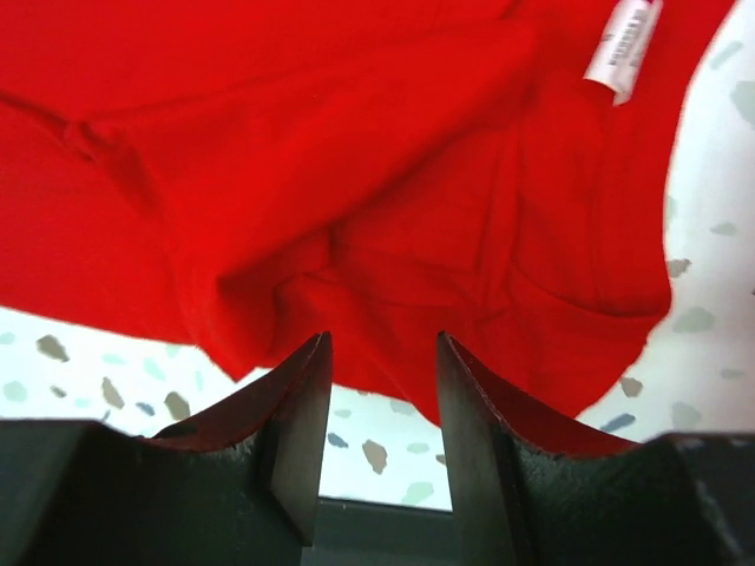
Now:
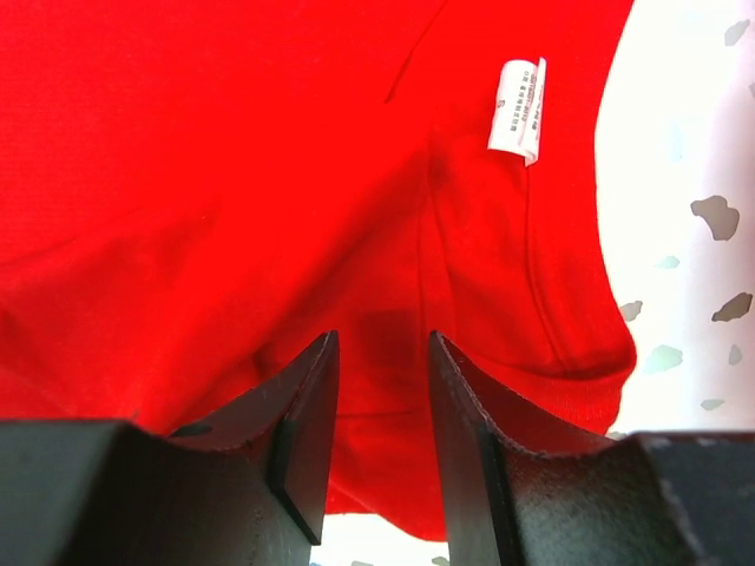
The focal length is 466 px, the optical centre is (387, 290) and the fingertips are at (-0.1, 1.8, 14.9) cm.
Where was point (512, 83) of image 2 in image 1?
[623, 19]
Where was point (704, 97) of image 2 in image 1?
out of view
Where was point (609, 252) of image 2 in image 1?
[671, 207]
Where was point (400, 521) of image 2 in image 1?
[428, 414]
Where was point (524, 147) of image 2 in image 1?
[618, 83]
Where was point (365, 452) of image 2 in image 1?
[406, 338]
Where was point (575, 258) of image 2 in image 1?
[636, 206]
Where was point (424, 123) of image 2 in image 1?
[532, 44]
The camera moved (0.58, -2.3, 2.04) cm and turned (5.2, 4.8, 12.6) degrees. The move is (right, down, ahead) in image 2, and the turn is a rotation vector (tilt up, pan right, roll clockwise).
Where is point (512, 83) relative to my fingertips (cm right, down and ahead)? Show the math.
Match in image 1: (623, 19)
Lens distortion: small, but the parallax is too slight for a reliable depth
Depth by eye ≈ 13.3 cm
Right of the camera = (x − centre x) × depth ÷ focal length = (512 − 387) × 13.3 ÷ 466 = 3.6 cm
Down from the camera = (y − centre y) × depth ÷ focal length = (83 − 290) × 13.3 ÷ 466 = -5.9 cm
From the fingertips = (right, down, depth) − fingertips = (3.6, -5.9, 13.3) − (-0.1, 1.8, 14.9) = (3.7, -7.7, -1.6) cm
Is that point where the fingertips would close? no
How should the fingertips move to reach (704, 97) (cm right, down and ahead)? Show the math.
Match in image 1: out of view, so can't triangulate
Depth by eye ≈ 15.0 cm
Right of the camera ≈ 10.4 cm
Down from the camera ≈ -6.3 cm
From the fingertips = (right, down, depth) − fingertips = (10.4, -6.3, 15.0) − (-0.1, 1.8, 14.9) = (10.5, -8.1, 0.1) cm
Is that point where the fingertips would close? no
